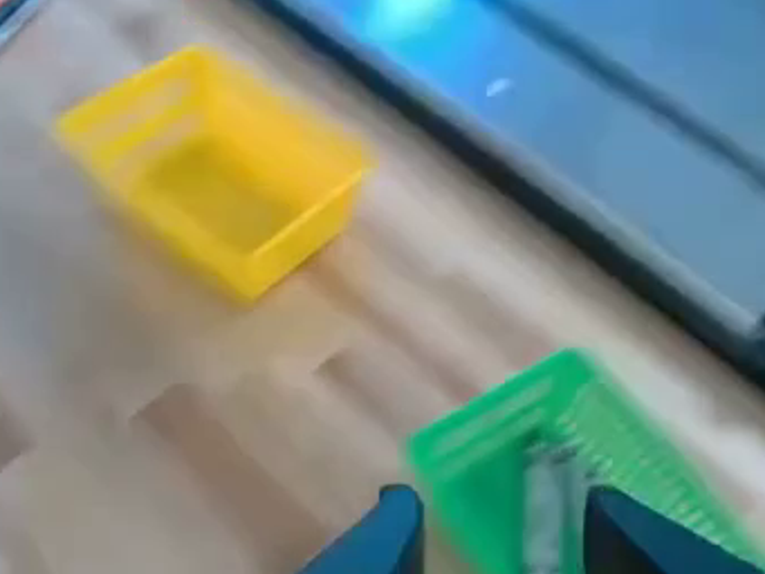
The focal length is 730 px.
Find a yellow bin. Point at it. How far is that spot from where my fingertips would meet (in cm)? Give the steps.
Where the fingertips would meet: pixel (518, 515), depth ≈ 10.9 cm
Yellow bin: pixel (232, 171), depth ≈ 48.0 cm
Forward = object depth - fingertip depth = 48.0 - 10.9 = 37.1 cm
Right of the fingertips ≈ -15.3 cm
Down from the fingertips ≈ -16.4 cm
Distance = sqrt(forward^2 + right^2 + down^2) = sqrt(37.1^2 + (-15.3)^2 + (-16.4)^2) = 43.4 cm
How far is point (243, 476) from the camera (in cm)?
38.1
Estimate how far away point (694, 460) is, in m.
0.419
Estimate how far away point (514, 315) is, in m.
0.454
